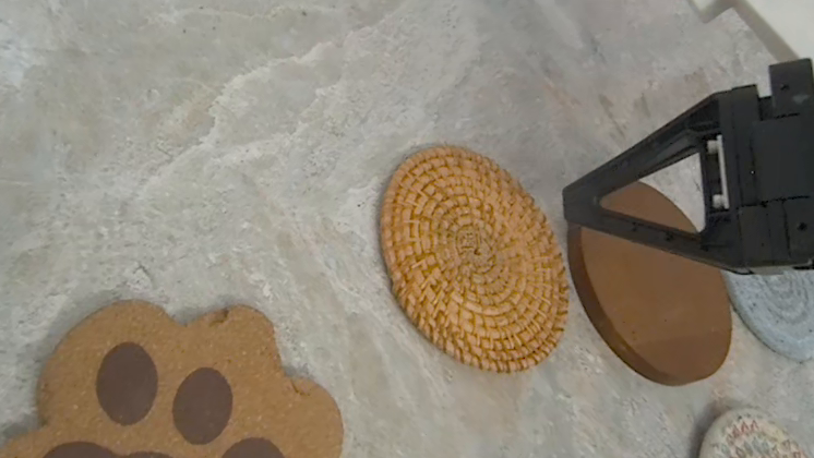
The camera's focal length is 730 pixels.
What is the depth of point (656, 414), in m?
0.36
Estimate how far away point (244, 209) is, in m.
0.30
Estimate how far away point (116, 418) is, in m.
0.23
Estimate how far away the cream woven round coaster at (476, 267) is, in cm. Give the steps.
Actual span ~ 10.4 cm
Edges: (437, 147), (508, 371)
Span in the image = sqrt((508 - 437)**2 + (371 - 147)**2) = 235 px
Distance from the camera = focal length * actual span / span in the image = 730 * 10.4 / 235 = 32.3 cm
